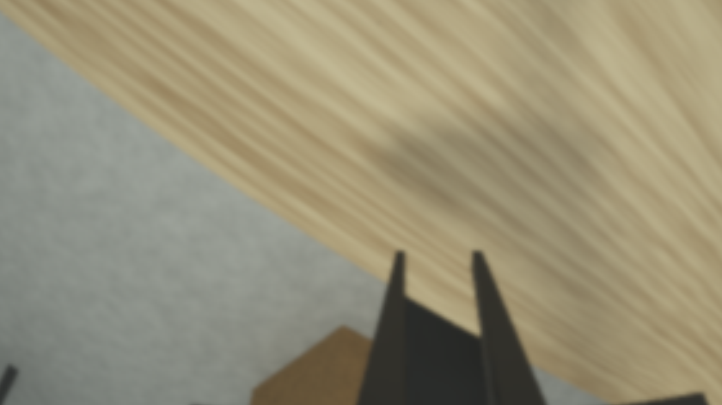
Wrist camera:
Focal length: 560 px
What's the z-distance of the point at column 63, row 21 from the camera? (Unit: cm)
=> 22
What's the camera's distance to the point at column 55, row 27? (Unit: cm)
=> 22
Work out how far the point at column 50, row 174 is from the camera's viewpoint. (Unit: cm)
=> 143
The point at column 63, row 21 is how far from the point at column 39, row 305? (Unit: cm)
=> 195
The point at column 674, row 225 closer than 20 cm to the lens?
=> No
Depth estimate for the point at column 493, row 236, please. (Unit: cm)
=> 28
